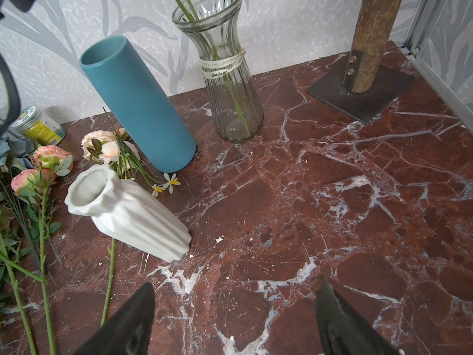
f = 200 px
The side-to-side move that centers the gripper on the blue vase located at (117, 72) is 15.4 cm to the left.
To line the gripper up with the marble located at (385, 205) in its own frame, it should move 21.9 cm to the right and 7.9 cm down.
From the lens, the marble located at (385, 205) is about 29.4 cm away.
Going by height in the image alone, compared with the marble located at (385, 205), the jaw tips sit lower.
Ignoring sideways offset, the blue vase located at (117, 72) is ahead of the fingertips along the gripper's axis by 22.8 cm.
